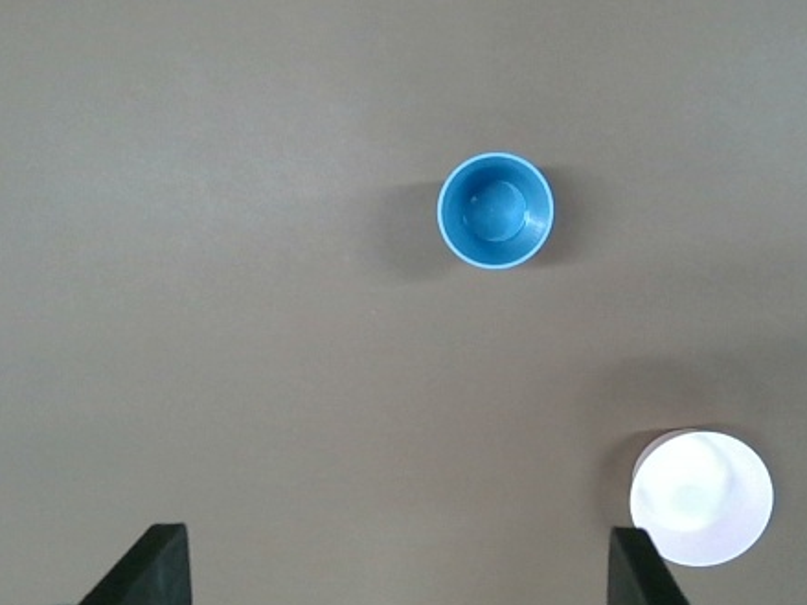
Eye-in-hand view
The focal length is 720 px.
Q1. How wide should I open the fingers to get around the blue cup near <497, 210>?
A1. 9.2 cm

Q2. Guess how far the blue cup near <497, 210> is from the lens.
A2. 61.1 cm

